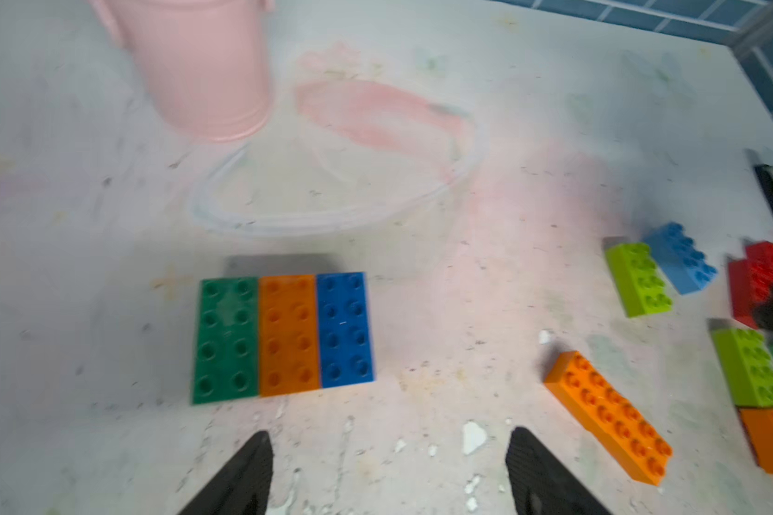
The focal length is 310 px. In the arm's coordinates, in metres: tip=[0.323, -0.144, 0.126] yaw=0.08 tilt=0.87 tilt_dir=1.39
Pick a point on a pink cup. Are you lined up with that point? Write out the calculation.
Pink cup: at (187, 56)
Where the gripper would land if lowered straight down: (337, 407)
Gap right in the picture: about -0.112 m
Gap up in the picture: about 0.194 m
Picture right, in the arm's axes = (cos(yaw), sin(yaw)) = (cos(0.08), sin(0.08)) = (0.997, 0.080)
Picture up, in the arm's axes = (-sin(yaw), cos(yaw)) = (-0.080, 0.997)
Move = gap right * picture right + gap up * picture up = -0.112 * (0.997, 0.080) + 0.194 * (-0.080, 0.997) = (-0.127, 0.184) m
Target = tip + move = (0.323, -0.144) + (-0.127, 0.184) = (0.196, 0.040) m
Length of the move = sqrt((-0.127)^2 + 0.184^2) = 0.224 m
Lined up (within 0.02 m)? 0.224 >= 0.02, so no
